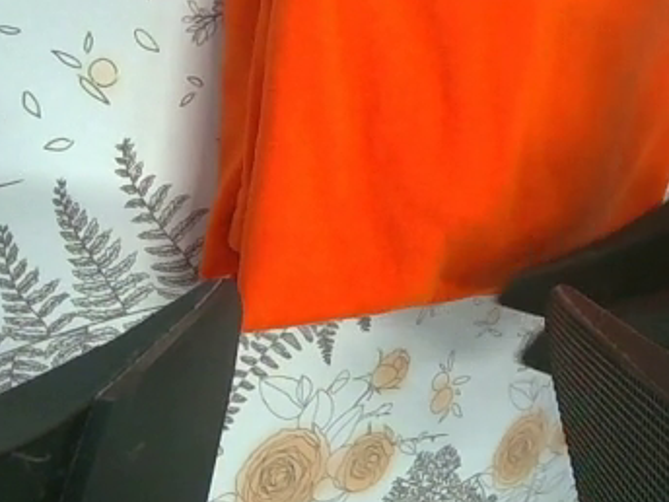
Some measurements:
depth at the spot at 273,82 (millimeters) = 197
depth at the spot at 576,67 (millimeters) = 248
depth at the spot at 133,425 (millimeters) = 96
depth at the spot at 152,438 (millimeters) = 104
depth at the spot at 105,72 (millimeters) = 198
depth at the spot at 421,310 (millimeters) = 301
